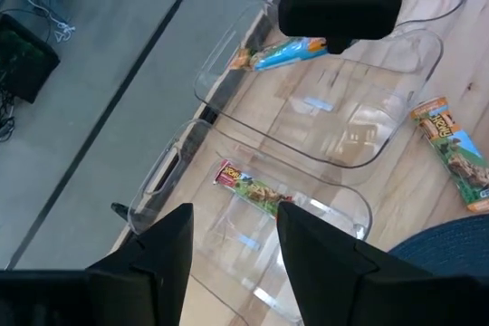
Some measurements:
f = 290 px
What is the lateral distance, with direction, from the gripper tips to the chewy bar near (474, 177)? [centimeters] Roughly is fine.
Answer:
Right: 28 cm.
How far must the jaws travel forward to reach the level of the chewy bar near (474, 177)? [centimeters] Roughly is fine.
Answer:
About 20 cm.
